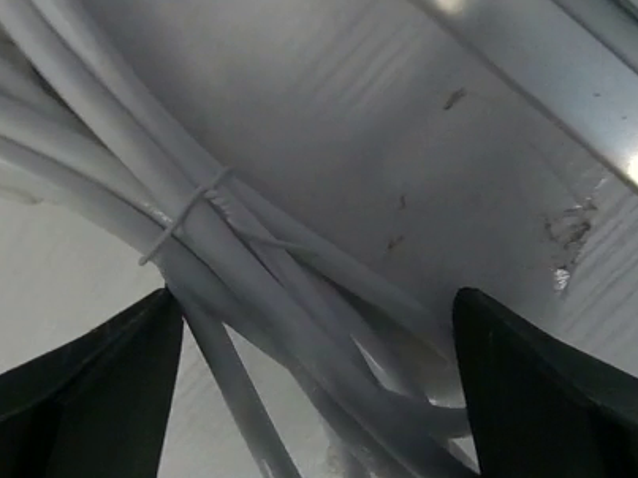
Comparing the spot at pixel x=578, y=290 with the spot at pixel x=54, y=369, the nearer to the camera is the spot at pixel x=54, y=369.
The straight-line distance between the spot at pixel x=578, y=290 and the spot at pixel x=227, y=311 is eight centimetres.
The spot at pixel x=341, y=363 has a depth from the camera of twelve centimetres.
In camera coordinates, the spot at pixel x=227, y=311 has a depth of twelve centimetres.
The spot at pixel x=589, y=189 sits fourteen centimetres from the camera.
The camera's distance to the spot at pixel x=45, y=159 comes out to twelve centimetres.
